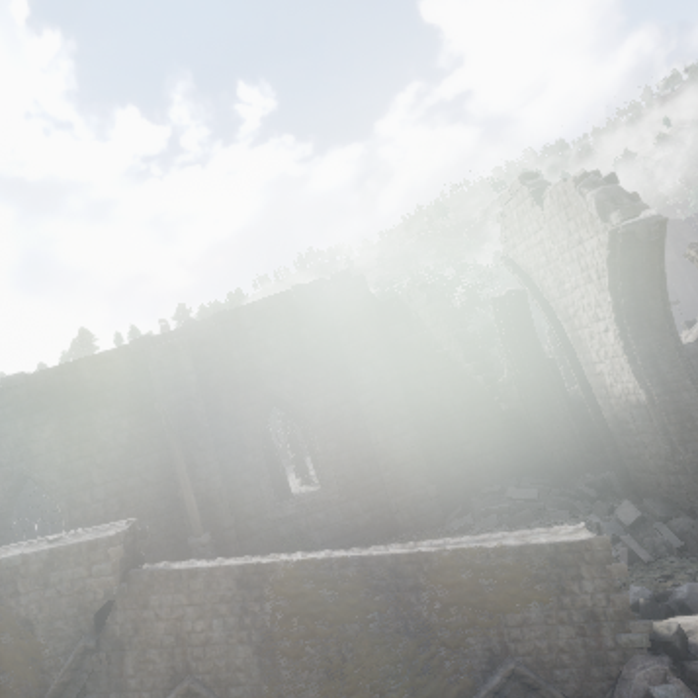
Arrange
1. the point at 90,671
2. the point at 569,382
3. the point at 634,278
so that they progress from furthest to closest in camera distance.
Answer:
the point at 569,382 > the point at 634,278 > the point at 90,671

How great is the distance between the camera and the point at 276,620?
8731 millimetres

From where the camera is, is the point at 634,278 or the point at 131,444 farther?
the point at 131,444

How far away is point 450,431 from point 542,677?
34.2ft

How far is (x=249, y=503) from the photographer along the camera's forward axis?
18.3 m

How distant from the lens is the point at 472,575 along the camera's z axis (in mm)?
8875

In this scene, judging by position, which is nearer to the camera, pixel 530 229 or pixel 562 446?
pixel 530 229

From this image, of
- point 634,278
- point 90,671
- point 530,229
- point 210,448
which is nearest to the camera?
point 90,671

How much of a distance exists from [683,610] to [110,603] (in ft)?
26.2

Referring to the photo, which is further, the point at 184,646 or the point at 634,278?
the point at 634,278

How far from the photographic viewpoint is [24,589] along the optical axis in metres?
8.60

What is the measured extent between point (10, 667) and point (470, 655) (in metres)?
5.96

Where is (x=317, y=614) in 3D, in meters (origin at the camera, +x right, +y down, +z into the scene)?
(-0.50, 3.32, 8.76)

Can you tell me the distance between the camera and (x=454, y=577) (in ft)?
29.1

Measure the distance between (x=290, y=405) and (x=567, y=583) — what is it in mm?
10845

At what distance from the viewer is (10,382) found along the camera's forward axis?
17620 millimetres

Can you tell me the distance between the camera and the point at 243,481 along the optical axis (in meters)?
18.3

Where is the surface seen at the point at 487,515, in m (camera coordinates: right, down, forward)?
(3.30, 3.99, 17.45)

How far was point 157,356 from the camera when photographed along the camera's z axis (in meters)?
17.9

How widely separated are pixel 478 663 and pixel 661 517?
6.25 meters

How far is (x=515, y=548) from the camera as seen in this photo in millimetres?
8941

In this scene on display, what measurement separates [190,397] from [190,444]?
128 centimetres

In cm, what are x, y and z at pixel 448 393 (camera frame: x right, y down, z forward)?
(272, 114, 1925)
